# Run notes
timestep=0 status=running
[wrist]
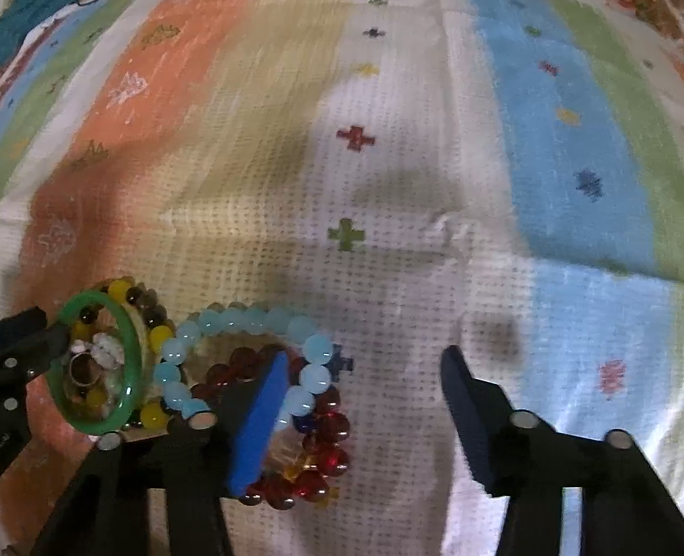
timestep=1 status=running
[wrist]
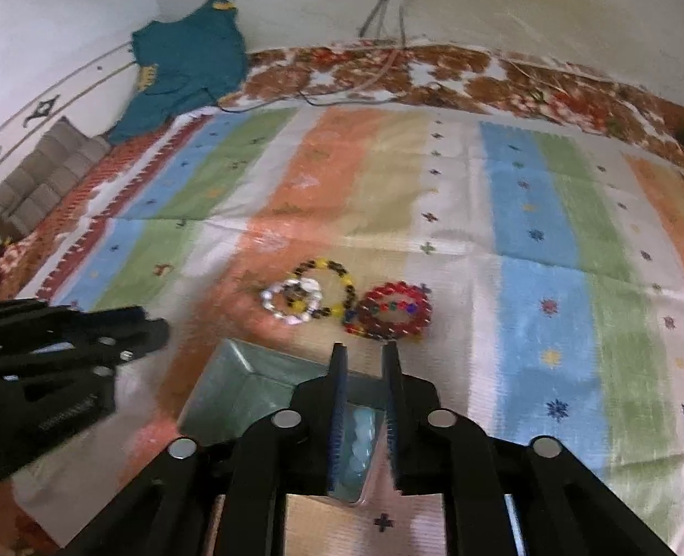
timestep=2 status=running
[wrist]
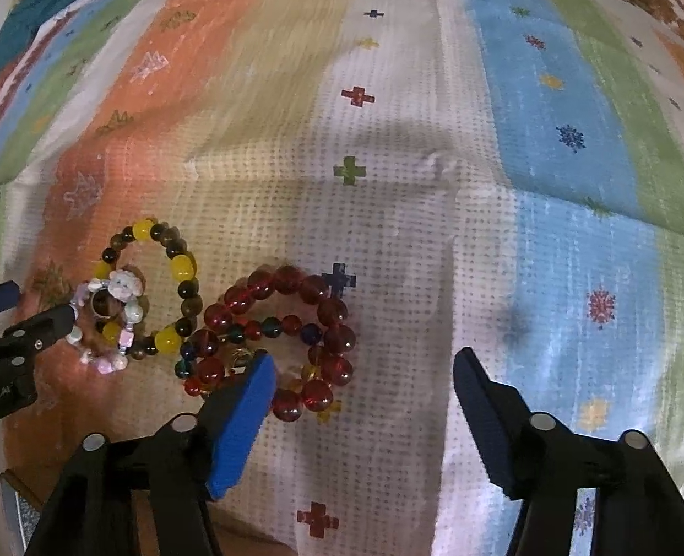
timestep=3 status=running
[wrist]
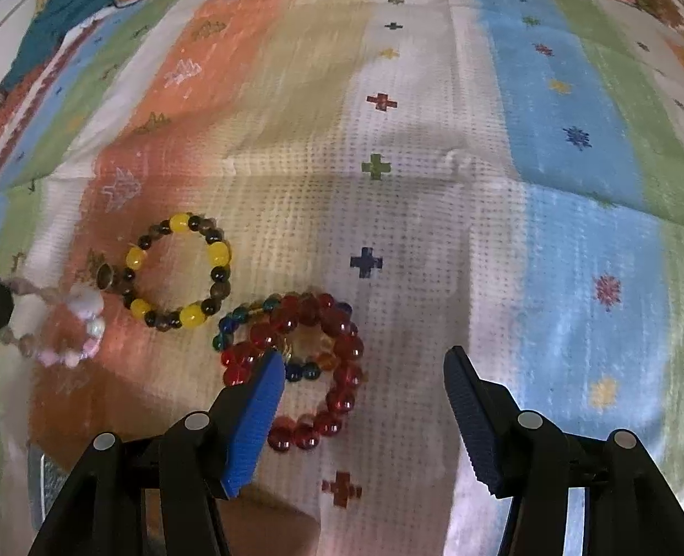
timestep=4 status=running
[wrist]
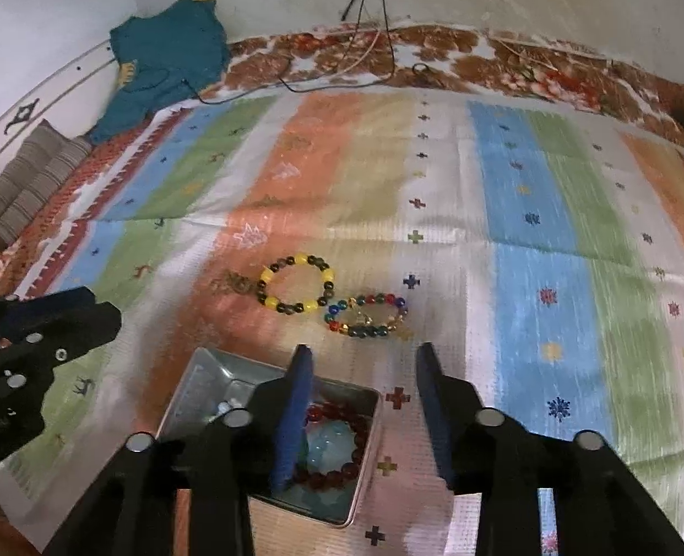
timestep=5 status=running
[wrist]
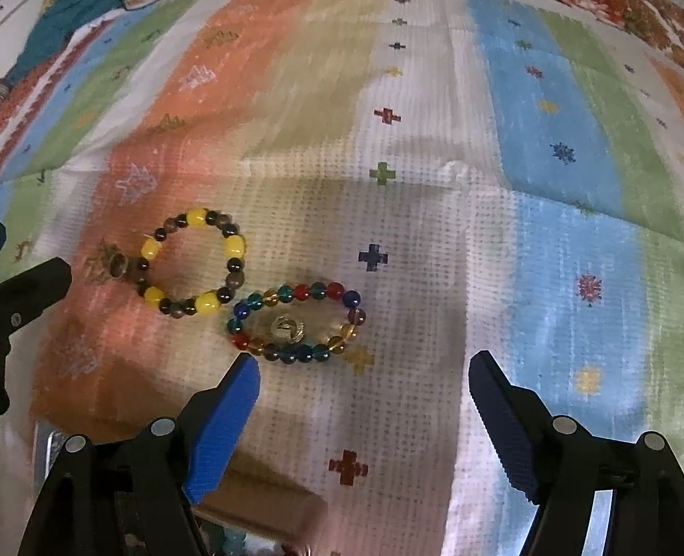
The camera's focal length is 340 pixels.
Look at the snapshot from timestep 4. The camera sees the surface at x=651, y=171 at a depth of 0.41 meters.
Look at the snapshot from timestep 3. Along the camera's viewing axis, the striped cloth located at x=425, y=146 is 0.18 meters out.
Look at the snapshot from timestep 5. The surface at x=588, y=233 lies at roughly 0.18 meters from the camera.
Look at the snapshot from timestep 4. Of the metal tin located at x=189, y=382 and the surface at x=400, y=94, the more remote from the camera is the surface at x=400, y=94.
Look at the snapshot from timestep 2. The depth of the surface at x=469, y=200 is 0.16 meters.
